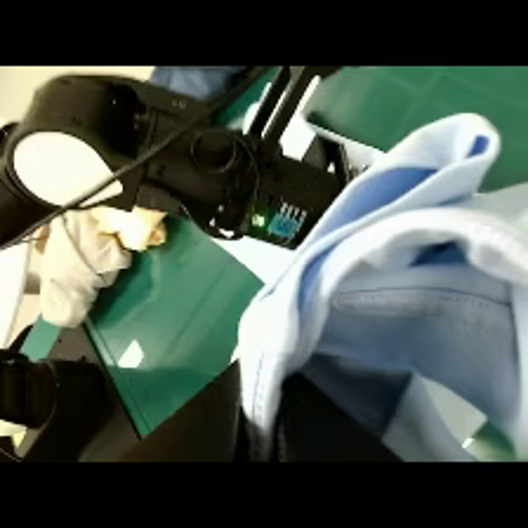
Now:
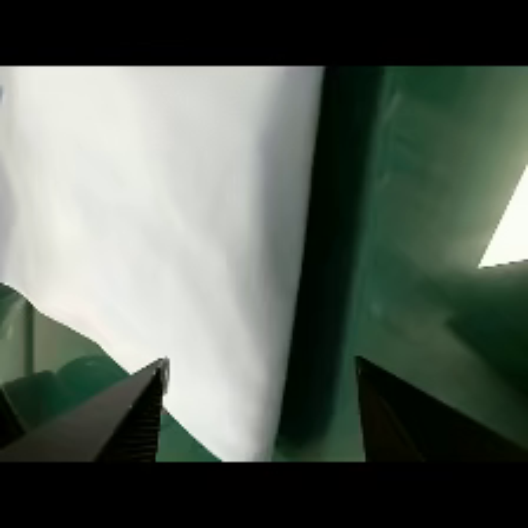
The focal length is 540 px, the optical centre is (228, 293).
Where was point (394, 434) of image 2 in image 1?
on the gripper
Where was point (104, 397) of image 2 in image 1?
on the gripper
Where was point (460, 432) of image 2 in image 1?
on the gripper
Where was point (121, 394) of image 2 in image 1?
on the gripper
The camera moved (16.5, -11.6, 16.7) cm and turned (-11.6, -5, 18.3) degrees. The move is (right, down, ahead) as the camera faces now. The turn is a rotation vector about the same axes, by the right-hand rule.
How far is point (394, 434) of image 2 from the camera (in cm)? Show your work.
Match in image 1: it moves with the camera, so can't triangulate
Depth by eye: about 13.0 cm
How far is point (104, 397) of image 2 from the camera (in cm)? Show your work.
Match in image 1: it moves with the camera, so can't triangulate
Depth by eye: about 13.7 cm
